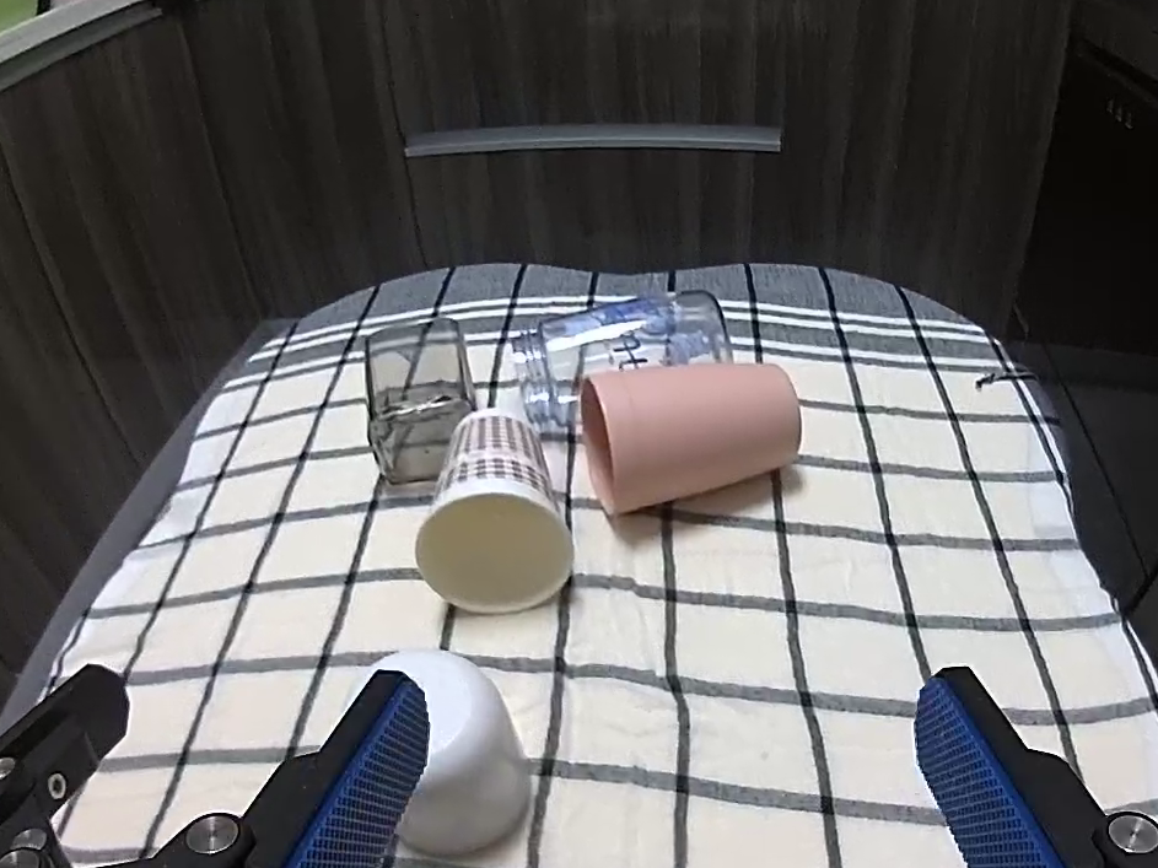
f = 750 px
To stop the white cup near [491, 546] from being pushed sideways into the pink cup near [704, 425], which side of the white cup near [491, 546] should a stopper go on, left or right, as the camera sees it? right
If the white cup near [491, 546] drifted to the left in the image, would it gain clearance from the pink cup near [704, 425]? yes
